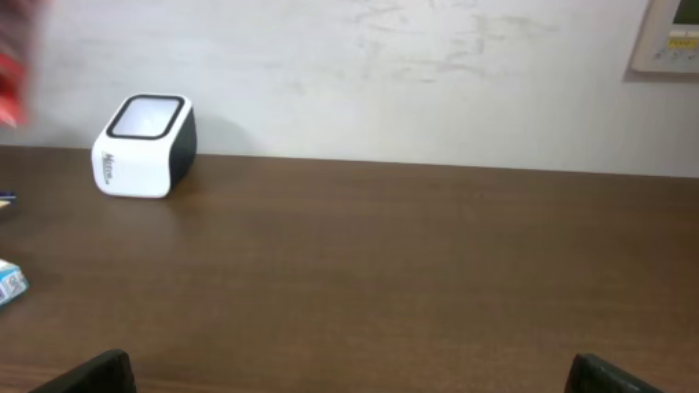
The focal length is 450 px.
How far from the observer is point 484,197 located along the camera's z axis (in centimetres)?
54.5

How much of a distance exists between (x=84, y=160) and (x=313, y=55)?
1.123ft

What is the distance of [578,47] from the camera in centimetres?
56.2

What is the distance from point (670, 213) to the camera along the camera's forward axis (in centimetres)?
52.8

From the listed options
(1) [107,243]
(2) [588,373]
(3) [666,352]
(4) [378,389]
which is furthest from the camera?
(1) [107,243]

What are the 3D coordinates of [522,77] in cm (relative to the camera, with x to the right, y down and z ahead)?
(22.4, -15.4, 58.1)

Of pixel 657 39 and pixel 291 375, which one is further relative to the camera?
pixel 657 39

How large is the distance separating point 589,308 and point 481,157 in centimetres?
30.5

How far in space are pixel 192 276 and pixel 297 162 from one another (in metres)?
0.268

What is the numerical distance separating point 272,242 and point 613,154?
0.493 meters

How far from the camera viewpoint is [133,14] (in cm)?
56.7

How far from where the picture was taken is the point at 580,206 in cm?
53.3

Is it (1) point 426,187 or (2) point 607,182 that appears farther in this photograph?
(2) point 607,182

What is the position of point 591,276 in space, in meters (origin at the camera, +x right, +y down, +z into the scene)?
(0.224, 0.074, 0.409)

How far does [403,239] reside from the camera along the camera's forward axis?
1.492 feet

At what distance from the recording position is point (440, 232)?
0.468 m

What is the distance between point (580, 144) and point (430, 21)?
10.70 inches

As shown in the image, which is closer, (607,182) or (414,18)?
(414,18)

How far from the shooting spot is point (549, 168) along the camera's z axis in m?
0.638

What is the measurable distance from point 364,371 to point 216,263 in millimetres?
179

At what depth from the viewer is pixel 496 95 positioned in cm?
59.4

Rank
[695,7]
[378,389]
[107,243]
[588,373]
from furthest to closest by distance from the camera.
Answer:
[695,7] > [107,243] > [378,389] > [588,373]

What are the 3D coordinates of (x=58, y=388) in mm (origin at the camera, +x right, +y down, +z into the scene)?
(-48, 32, 72)
